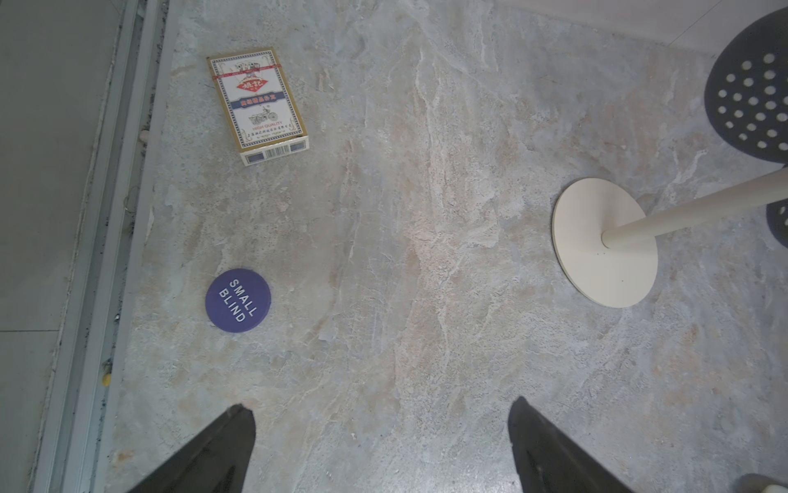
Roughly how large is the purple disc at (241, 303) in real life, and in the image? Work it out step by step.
True span ≈ 4.7 cm
Endpoints: (216, 278), (260, 322)
Apparent span = √((260 - 216)² + (322 - 278)²) = 62 px
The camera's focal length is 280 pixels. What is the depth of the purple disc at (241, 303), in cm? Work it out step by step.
Distance = focal length · true span / apparent span = 280 · 4.7 / 62 = 21.2 cm
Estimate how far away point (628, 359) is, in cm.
28.4
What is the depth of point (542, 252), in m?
0.289
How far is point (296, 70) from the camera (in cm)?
27.1
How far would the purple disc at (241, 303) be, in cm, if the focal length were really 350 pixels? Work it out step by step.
Distance = focal length · true span / apparent span = 350 · 4.7 / 62 = 26.5 cm
